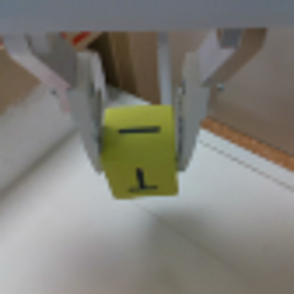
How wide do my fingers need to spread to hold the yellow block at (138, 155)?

0.039 m

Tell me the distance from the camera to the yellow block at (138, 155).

0.207 m

